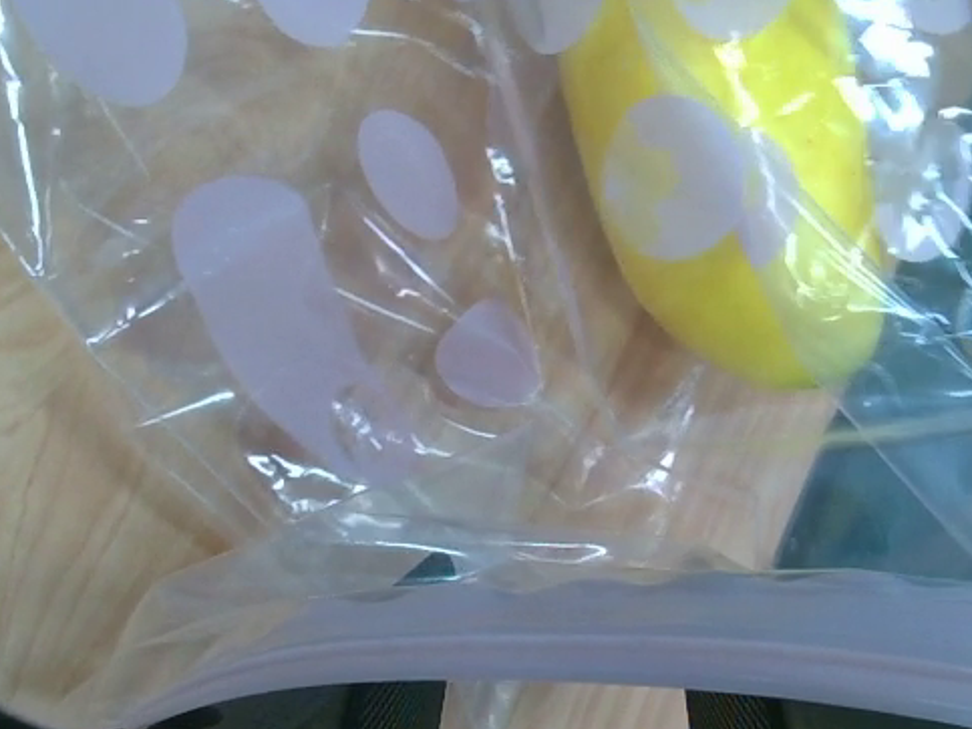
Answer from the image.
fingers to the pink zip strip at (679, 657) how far approx 55 millimeters
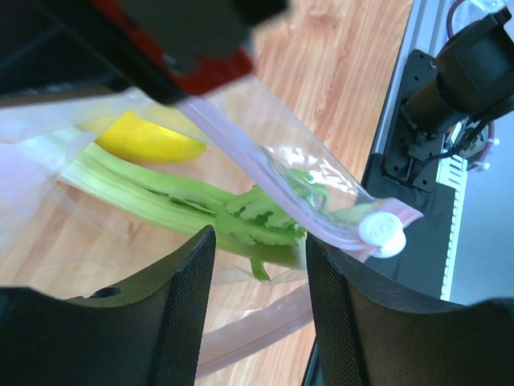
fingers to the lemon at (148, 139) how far approx 165 millimeters
